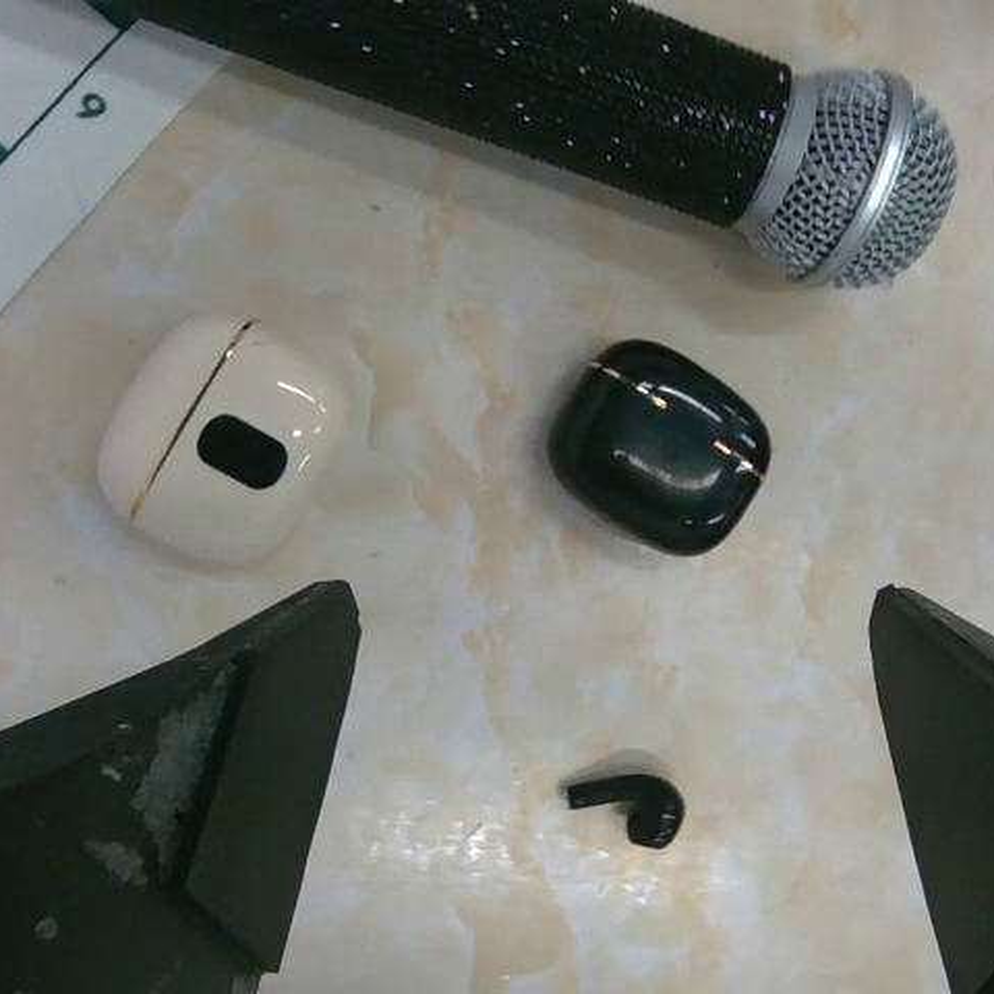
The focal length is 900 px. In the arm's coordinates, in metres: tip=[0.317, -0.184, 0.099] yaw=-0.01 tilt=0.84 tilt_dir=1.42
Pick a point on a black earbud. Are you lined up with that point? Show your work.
Black earbud: pixel (645, 792)
Spot straight below the gripper: (556, 557)
Offset right in the image: about 0.023 m
Offset up in the image: about -0.062 m
Image right, in the arm's axes = (cos(yaw), sin(yaw)) = (cos(-0.01), sin(-0.01)) = (1.000, -0.010)
Image up, in the arm's axes = (-sin(yaw), cos(yaw)) = (0.010, 1.000)
Move = offset right * image right + offset up * image up = 0.023 * (1.000, -0.010) + (-0.062) * (0.010, 1.000) = (0.022, -0.062) m
Goal = tip + move = (0.317, -0.184) + (0.022, -0.062) = (0.339, -0.246) m
Length of the move = sqrt(0.022^2 + (-0.062)^2) = 0.066 m
Lined up (within 0.02 m)? 0.066 >= 0.02, so no
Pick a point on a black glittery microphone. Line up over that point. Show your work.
Black glittery microphone: pixel (808, 160)
Spot straight below the gripper: (556, 557)
Offset right in the image: about 0.051 m
Offset up in the image: about 0.092 m
Image right, in the arm's axes = (cos(yaw), sin(yaw)) = (cos(-0.01), sin(-0.01)) = (1.000, -0.010)
Image up, in the arm's axes = (-sin(yaw), cos(yaw)) = (0.010, 1.000)
Move = offset right * image right + offset up * image up = 0.051 * (1.000, -0.010) + 0.092 * (0.010, 1.000) = (0.052, 0.091) m
Goal = tip + move = (0.317, -0.184) + (0.052, 0.091) = (0.369, -0.093) m
Length of the move = sqrt(0.052^2 + 0.091^2) = 0.105 m
Lined up to begin with (within 0.02 m)? 0.105 >= 0.02, so no
